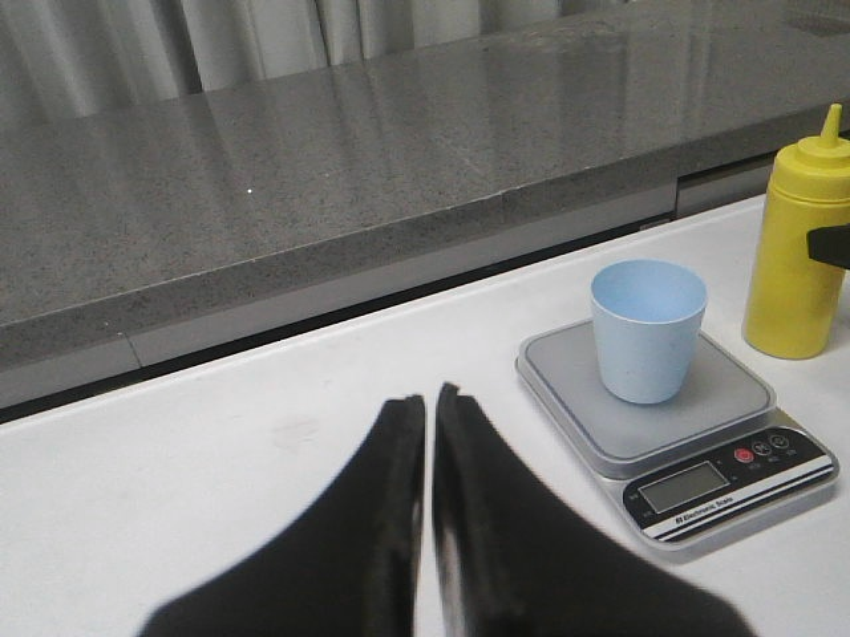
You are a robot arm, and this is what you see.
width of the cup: 6.5 centimetres
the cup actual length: 10.2 centimetres
